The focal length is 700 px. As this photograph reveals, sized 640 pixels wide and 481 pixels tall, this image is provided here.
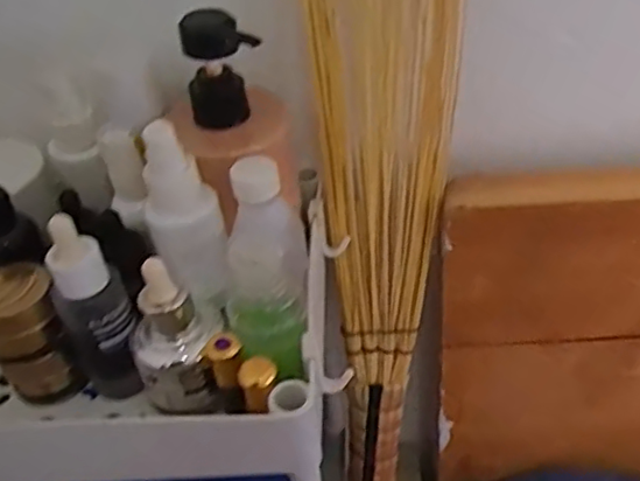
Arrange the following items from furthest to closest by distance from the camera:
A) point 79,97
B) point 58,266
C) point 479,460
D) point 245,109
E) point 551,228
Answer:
point 479,460 > point 79,97 > point 551,228 > point 245,109 > point 58,266

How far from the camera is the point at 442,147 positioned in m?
0.415

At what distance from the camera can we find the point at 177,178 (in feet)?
1.163

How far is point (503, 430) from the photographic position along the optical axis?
1.847ft

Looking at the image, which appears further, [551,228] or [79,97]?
[79,97]

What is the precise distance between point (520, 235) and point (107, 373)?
0.827 ft

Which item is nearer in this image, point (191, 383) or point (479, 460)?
point (191, 383)

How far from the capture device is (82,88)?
0.470 meters

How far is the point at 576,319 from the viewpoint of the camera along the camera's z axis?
18.59 inches

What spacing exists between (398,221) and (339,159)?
0.185 ft

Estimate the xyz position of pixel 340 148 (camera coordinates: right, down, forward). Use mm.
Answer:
(12, -53, 407)

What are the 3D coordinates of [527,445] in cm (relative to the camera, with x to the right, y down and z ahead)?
(17.3, 17.0, 57.9)

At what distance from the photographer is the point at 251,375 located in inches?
13.00

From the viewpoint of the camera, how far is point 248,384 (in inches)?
13.03

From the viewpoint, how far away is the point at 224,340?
0.340m

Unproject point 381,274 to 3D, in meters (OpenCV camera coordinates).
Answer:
(0.040, 0.022, 0.454)

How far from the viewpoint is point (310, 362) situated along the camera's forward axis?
0.341 metres

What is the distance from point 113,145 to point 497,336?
0.915 feet

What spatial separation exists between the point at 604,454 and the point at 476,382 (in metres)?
0.167

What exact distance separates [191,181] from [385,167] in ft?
0.386

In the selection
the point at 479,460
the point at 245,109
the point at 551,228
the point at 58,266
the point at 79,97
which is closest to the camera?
the point at 58,266

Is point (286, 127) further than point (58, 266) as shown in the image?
Yes

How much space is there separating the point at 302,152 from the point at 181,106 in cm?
8.5
